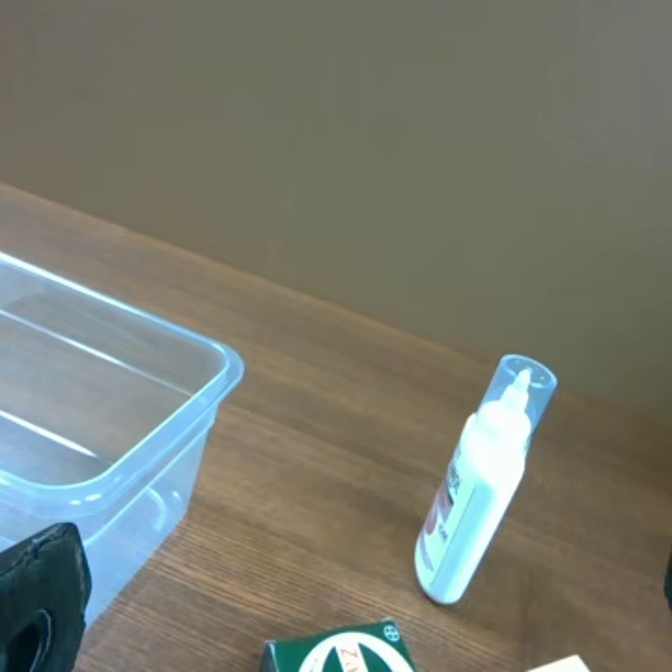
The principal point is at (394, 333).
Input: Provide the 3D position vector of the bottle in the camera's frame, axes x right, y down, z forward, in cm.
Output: (4.4, 6.9, 29.6)
